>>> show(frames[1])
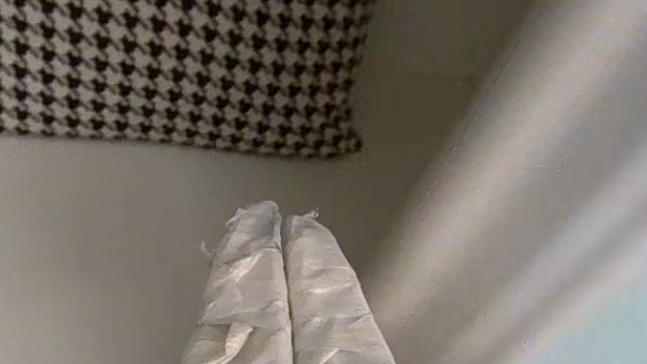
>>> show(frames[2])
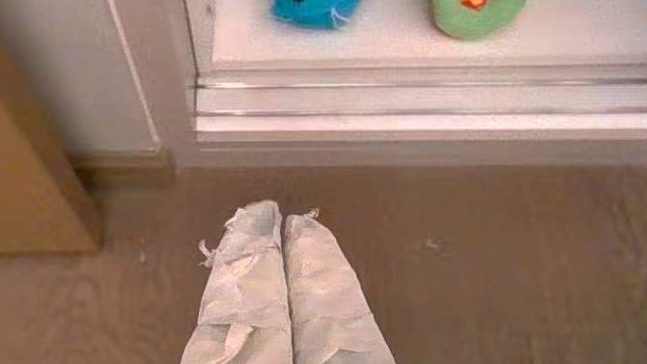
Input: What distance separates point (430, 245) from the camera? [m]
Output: Depth: 0.756 m.
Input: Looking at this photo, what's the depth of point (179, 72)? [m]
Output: Approximately 0.638 m.
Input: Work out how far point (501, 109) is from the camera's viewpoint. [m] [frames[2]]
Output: That's 0.772 m.
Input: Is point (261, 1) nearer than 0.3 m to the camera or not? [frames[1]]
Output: Nope.
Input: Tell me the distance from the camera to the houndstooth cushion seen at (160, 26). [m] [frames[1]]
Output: Close to 0.668 m.
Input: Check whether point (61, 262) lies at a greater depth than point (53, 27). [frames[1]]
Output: Nope.
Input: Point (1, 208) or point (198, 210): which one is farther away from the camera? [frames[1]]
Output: Point (198, 210).
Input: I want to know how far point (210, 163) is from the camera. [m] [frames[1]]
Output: It's roughly 0.679 m from the lens.
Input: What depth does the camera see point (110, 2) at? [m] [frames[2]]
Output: Roughly 0.533 m.
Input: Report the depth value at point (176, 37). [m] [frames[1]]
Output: I'd say 0.677 m.
